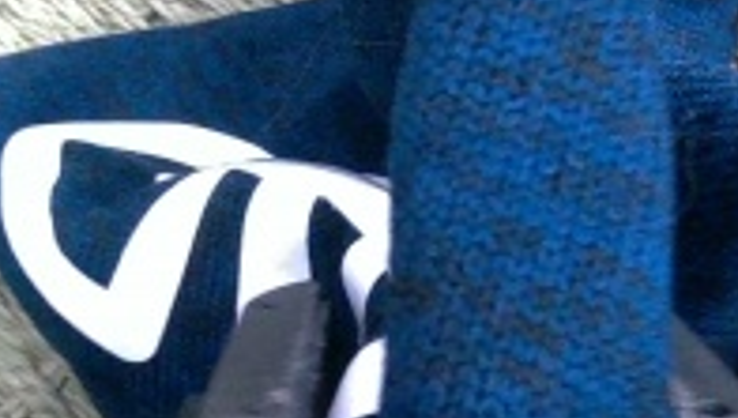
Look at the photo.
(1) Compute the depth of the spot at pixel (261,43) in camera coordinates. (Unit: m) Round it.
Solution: 0.19 metres
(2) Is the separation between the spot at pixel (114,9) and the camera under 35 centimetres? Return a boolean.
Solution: true
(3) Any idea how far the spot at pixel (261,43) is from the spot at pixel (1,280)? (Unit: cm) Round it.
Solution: 8 centimetres
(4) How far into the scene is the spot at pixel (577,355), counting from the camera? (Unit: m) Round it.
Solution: 0.07 metres
